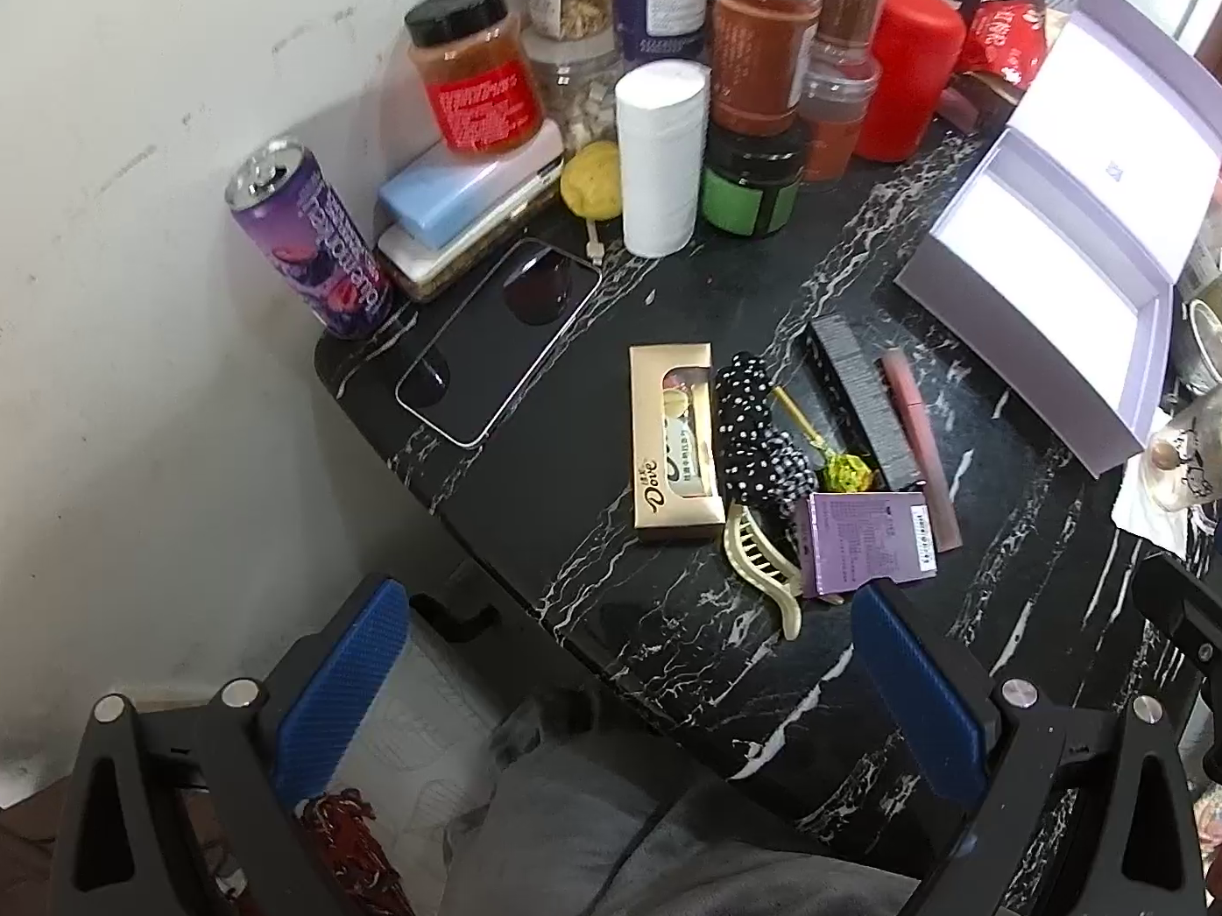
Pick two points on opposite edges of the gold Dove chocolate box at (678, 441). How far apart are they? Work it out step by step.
True size ~ 3.9 cm
Edge pixels: (633, 443), (711, 440)
Apparent size = sqrt((711 - 633)**2 + (443 - 440)**2) = 78 px
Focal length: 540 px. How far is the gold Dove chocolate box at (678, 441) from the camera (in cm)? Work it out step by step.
Depth = focal length * true size / apparent size = 540 * 3.9 / 78 = 27.0 cm
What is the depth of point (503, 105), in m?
0.27
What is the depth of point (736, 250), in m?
0.35
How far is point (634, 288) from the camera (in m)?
0.34
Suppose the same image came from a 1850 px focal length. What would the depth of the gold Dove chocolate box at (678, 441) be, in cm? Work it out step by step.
Depth = focal length * true size / apparent size = 1850 * 3.9 / 78 = 92.5 cm
